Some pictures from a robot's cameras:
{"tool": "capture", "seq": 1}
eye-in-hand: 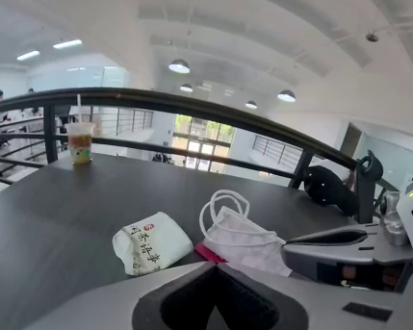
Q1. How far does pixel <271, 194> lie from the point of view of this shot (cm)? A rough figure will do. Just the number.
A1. 49

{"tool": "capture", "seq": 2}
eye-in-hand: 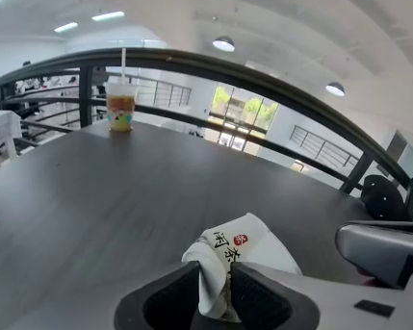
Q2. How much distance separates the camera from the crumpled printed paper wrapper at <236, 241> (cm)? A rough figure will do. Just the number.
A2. 12

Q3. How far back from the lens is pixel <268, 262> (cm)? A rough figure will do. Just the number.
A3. 10

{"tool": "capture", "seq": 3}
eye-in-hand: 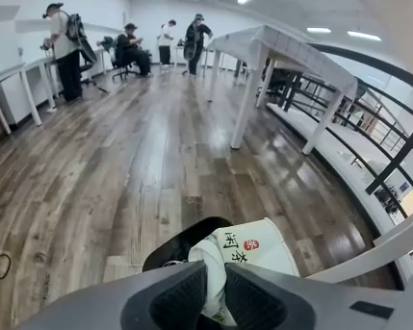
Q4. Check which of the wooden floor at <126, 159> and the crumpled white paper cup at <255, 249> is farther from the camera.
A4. wooden floor

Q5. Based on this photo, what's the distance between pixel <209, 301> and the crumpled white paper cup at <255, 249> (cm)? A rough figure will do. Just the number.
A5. 6

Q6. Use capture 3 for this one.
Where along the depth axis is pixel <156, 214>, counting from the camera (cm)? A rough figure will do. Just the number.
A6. 58

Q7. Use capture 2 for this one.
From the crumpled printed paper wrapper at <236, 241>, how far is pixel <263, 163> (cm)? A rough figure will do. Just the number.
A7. 35

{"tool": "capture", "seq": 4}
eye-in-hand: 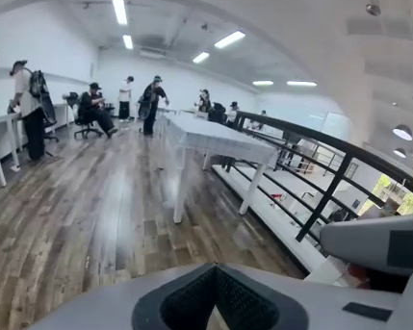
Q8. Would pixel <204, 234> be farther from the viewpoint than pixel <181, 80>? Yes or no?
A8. No.

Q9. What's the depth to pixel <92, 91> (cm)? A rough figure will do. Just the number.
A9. 271

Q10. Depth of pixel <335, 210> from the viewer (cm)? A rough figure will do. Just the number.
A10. 513

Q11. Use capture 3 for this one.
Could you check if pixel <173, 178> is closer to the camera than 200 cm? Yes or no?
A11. Yes.

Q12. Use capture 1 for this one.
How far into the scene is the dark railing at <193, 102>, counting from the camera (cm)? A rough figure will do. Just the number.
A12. 61

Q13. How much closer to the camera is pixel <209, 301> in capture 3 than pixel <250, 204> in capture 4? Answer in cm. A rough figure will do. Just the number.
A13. 145

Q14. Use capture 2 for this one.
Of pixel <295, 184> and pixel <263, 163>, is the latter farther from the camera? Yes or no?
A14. Yes.

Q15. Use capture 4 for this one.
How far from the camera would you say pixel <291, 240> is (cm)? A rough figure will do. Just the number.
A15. 107

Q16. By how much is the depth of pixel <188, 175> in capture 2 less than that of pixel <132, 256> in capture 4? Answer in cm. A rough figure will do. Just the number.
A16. 53

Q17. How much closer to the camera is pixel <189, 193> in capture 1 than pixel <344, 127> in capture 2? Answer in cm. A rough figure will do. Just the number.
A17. 11

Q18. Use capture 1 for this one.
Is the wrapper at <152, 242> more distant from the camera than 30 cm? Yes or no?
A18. No.

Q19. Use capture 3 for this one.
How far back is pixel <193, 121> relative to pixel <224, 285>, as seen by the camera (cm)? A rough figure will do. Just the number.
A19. 123

